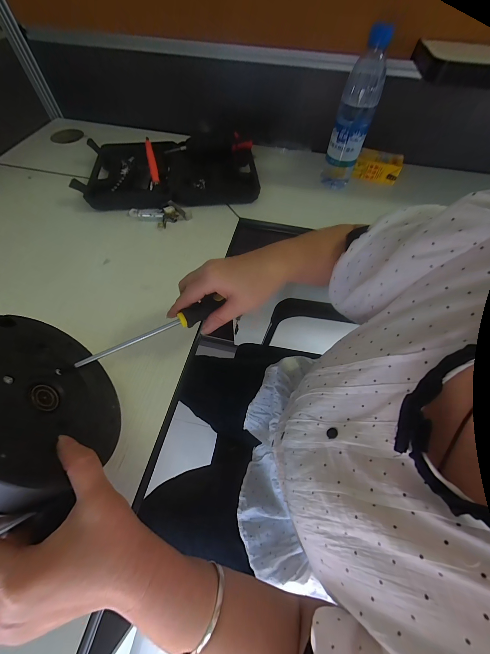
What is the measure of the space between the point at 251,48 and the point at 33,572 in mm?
757

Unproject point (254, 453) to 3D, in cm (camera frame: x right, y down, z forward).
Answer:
(1.9, 25.4, 48.9)

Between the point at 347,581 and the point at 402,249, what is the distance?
0.28 m

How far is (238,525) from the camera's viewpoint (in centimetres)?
41.0

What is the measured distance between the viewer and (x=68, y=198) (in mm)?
481

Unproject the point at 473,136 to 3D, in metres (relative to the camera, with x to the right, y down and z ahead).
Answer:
(0.455, -0.379, 0.484)

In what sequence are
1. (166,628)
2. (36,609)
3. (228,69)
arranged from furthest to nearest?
1. (228,69)
2. (166,628)
3. (36,609)

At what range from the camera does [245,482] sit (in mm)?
445

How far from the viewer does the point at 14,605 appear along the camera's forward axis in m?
0.13

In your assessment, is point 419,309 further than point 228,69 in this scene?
No

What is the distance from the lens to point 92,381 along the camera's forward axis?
0.26 metres

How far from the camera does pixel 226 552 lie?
38.9 centimetres

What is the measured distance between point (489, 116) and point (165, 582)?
0.78 metres

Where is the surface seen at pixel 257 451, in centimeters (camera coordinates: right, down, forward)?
(2.4, 24.5, 48.0)

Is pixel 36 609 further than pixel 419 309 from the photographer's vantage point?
No

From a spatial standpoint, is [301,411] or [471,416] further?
[301,411]

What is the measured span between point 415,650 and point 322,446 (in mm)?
123

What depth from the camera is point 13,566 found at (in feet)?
0.47

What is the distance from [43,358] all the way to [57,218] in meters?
0.39

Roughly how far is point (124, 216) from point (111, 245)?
0.08 metres

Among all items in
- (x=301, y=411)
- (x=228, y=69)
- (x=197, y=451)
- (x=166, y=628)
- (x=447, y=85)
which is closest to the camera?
(x=166, y=628)

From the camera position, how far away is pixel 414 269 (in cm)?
22.5

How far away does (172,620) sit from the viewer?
17.9 centimetres
